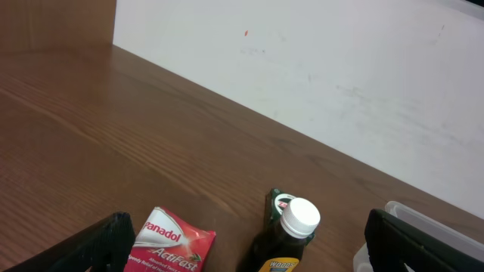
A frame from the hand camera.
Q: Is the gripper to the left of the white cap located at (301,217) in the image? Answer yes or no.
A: Yes
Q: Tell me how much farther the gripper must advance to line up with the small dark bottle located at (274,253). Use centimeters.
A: 7.8cm
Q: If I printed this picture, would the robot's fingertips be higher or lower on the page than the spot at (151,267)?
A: Higher
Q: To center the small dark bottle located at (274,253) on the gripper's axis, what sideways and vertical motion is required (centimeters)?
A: 2.8cm right, 11.6cm down
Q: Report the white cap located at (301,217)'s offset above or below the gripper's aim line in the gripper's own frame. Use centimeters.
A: 7.8cm down
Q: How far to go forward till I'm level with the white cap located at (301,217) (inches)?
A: 3.2in
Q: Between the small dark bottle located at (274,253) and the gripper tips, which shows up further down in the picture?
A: The small dark bottle located at (274,253)
